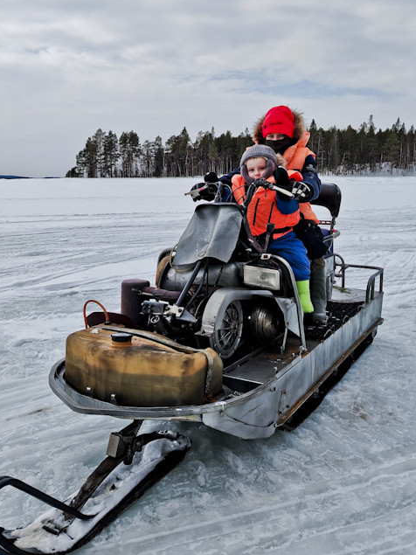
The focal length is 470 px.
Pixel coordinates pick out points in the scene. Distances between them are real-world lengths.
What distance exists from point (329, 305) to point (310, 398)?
1.52 m

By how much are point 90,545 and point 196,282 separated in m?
1.61

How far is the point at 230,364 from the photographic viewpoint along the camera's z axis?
3156 millimetres

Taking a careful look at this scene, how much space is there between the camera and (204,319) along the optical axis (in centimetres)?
283

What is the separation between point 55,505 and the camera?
2.18 meters

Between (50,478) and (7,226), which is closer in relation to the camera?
(50,478)

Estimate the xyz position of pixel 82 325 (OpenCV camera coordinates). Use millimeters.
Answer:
(-1419, 542, 5289)

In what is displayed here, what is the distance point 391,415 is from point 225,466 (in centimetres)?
147

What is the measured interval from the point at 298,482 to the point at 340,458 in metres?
0.41

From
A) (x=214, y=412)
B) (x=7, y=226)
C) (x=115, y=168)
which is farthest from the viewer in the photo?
(x=115, y=168)

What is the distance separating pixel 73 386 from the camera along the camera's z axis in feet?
8.57

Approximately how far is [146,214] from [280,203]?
12.8m

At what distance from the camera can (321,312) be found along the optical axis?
420 centimetres

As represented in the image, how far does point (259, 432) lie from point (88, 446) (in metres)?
1.14

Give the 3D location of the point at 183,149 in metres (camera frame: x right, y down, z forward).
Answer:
(-3.14, -16.67, 60.78)

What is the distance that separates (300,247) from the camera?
3670 mm

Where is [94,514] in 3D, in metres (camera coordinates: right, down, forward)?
(-0.57, 1.18, 2.37)

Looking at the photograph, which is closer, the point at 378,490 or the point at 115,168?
the point at 378,490

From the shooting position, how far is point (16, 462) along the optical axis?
2911 mm

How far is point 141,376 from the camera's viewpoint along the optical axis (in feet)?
7.80

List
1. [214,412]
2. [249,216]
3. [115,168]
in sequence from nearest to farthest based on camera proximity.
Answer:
[214,412] < [249,216] < [115,168]

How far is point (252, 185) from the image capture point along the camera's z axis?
341 centimetres

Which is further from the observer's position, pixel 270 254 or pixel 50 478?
pixel 270 254
